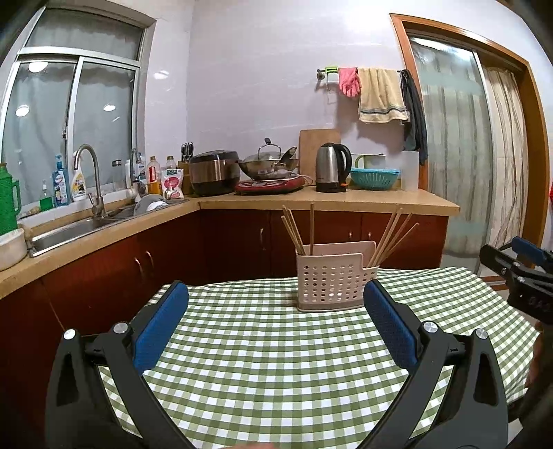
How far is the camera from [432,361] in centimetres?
4.7

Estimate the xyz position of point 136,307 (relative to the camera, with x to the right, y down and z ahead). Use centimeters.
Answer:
(-50.5, 30.5, 59.9)

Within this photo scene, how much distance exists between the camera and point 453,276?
48.0 cm

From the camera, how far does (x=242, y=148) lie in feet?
4.647

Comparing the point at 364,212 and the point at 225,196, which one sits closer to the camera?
the point at 364,212

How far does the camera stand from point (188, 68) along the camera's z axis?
4.527ft

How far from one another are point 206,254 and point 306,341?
2.603ft

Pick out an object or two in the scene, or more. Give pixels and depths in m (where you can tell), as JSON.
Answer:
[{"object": "kitchen counter", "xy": [324, 202], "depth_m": 0.761}, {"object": "beige perforated utensil holder", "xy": [334, 282], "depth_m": 0.428}, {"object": "sink", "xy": [65, 231]}, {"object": "green checked table", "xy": [270, 359], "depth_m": 0.327}]

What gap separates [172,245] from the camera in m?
0.809

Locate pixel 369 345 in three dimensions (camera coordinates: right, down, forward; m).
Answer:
(0.177, 0.233, 0.327)

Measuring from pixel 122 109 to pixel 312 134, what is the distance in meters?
1.386

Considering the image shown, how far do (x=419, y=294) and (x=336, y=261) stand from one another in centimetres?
27.9

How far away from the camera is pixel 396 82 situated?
2.931ft

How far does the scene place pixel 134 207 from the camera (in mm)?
917

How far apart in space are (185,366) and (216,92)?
1680mm

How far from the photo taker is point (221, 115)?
140.2cm

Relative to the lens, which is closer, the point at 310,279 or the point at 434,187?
the point at 310,279

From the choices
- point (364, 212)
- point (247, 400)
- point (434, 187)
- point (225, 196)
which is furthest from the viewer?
point (434, 187)
